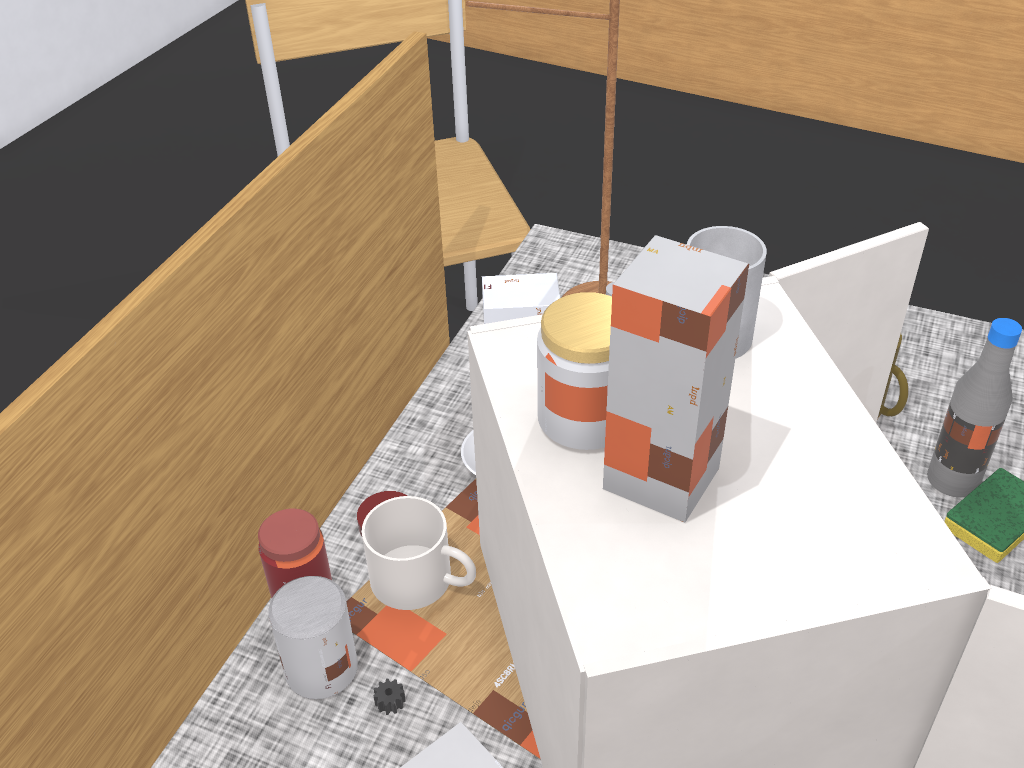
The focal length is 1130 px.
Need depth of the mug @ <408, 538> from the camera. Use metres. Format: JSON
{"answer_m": 1.26}
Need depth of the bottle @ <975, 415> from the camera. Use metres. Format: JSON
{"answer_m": 1.23}
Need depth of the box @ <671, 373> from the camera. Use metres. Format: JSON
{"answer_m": 0.79}
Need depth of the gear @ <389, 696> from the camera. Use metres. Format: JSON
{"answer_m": 1.11}
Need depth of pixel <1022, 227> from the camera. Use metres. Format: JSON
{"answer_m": 2.94}
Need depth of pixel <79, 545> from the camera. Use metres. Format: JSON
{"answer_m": 1.17}
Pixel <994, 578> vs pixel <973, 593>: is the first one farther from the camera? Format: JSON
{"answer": true}
